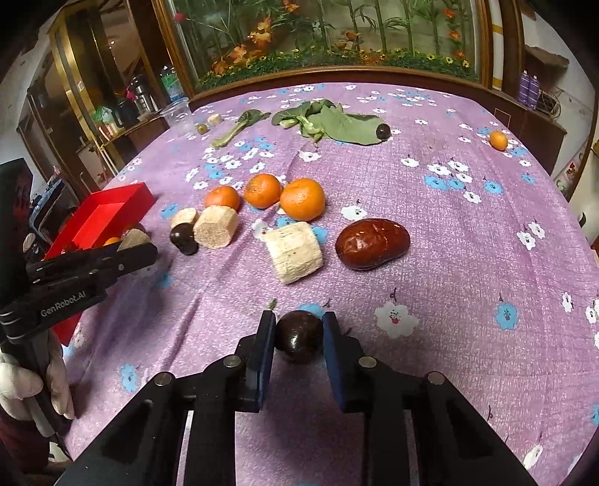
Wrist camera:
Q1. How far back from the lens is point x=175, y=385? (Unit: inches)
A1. 2.5in.

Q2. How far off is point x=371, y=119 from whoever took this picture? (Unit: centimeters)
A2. 29.4cm.

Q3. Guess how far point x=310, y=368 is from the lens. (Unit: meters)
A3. 0.119m.

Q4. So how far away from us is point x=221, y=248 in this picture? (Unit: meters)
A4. 0.188m.

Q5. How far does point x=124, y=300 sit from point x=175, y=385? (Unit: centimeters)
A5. 16.7cm.

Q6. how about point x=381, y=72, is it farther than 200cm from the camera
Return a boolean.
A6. False

